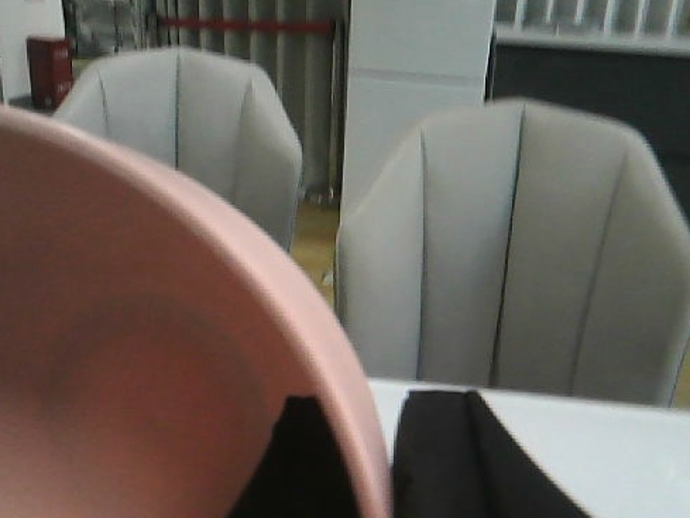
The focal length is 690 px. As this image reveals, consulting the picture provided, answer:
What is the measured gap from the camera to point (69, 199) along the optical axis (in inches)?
5.21

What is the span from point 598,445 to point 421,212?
0.541 metres

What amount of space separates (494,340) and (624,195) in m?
0.283

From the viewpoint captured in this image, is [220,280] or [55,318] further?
[55,318]

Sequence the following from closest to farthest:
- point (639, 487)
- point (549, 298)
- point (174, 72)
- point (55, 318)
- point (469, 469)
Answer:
point (469, 469) → point (55, 318) → point (639, 487) → point (549, 298) → point (174, 72)

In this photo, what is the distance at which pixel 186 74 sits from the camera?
4.768 ft

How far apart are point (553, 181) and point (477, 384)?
12.86 inches

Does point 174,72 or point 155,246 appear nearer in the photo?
point 155,246

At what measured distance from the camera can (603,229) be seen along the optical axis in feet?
3.139

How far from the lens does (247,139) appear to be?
140.6cm

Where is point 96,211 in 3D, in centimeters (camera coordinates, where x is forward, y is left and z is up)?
(13.4, 4.7, 0.9)

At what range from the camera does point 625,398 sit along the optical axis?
93.3 cm

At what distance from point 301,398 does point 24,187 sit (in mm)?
66

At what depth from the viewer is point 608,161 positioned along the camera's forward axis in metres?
0.963

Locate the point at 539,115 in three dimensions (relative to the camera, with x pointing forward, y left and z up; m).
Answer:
(1.029, -0.290, 0.215)

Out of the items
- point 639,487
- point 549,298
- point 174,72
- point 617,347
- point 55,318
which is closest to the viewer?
point 55,318

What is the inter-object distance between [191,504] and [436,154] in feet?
2.901

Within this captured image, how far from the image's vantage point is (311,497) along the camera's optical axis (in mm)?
89

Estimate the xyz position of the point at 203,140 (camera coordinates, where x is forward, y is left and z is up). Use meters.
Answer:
(1.444, 0.291, 0.244)

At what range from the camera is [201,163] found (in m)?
1.453

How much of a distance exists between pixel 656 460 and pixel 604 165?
0.563m

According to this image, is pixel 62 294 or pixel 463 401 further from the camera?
pixel 62 294

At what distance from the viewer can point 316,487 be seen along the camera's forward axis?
9.1cm
